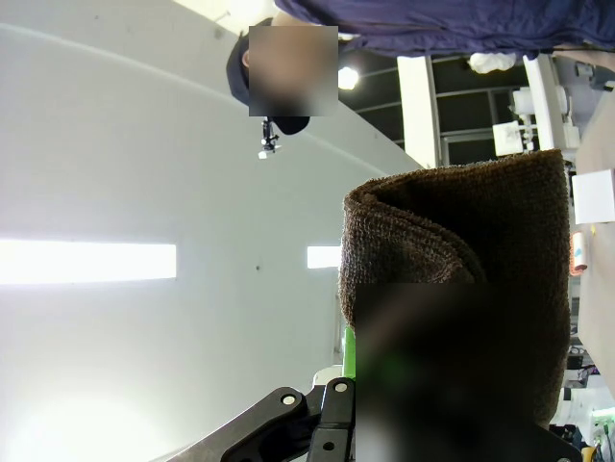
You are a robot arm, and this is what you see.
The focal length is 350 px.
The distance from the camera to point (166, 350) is 164.5 centimeters.
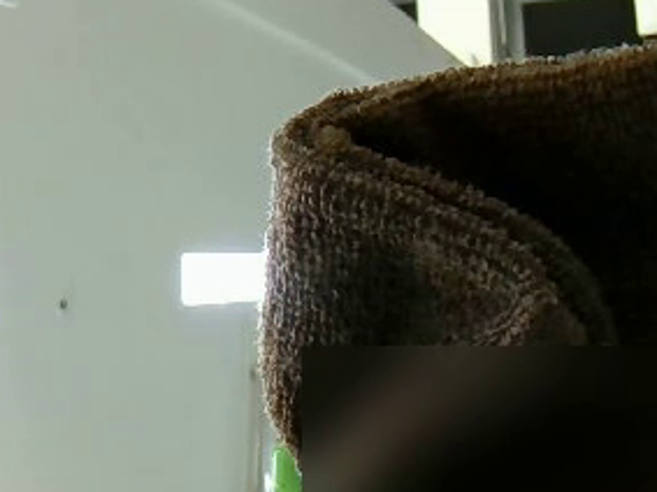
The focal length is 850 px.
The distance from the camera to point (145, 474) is 244.3 centimeters.
